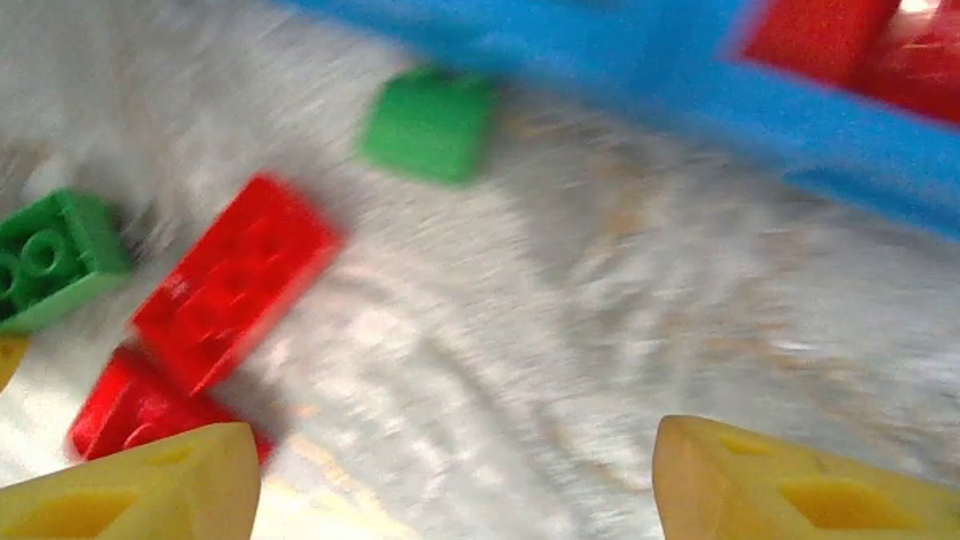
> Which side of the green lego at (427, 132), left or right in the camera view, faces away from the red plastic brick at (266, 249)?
right
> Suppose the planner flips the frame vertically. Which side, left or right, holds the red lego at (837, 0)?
right
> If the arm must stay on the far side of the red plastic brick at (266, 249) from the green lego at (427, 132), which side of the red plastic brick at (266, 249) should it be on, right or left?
left
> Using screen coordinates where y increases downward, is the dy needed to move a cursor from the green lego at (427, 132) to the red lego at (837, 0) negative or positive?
negative
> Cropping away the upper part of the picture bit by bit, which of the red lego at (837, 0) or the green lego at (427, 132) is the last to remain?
the green lego
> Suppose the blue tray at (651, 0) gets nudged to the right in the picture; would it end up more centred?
no
